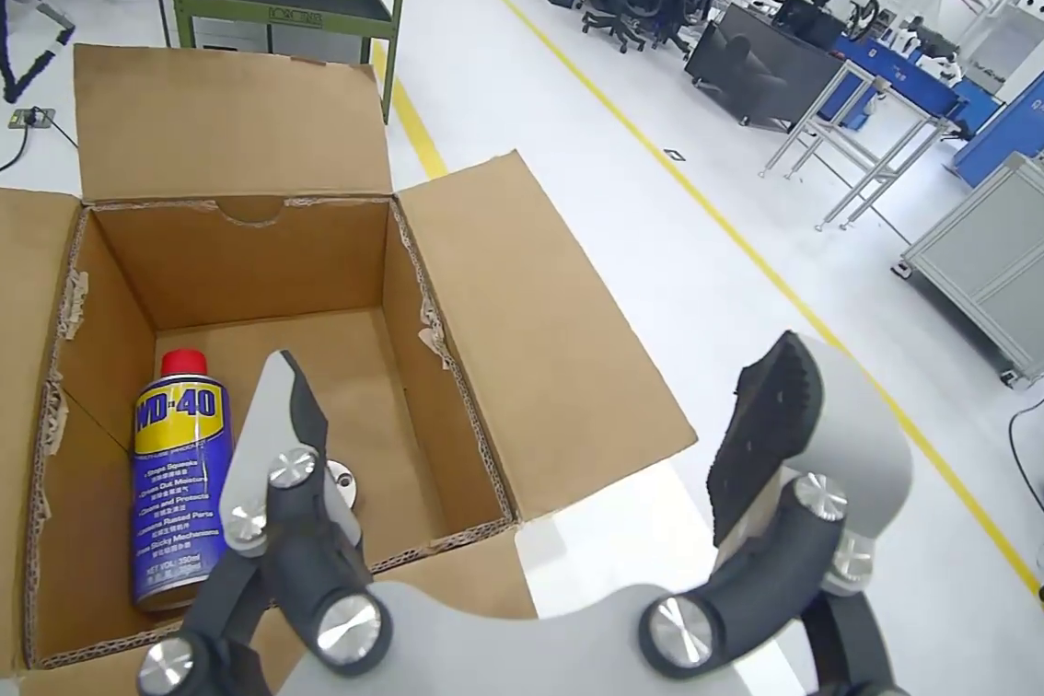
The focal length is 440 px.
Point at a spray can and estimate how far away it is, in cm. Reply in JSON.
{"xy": [179, 414], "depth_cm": 33.0}
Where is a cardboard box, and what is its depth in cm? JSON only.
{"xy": [482, 384], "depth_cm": 30.3}
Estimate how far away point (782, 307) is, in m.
1.950
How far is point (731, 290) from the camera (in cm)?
190.7
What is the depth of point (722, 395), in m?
1.480
